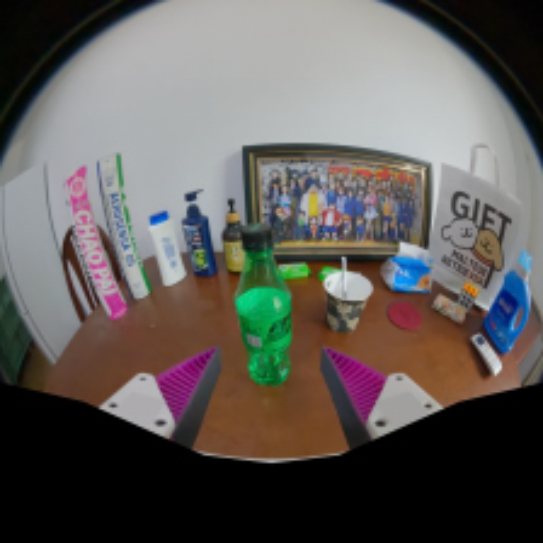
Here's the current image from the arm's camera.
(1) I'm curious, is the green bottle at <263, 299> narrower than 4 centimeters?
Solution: nope
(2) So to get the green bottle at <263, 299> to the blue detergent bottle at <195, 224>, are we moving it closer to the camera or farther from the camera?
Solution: farther
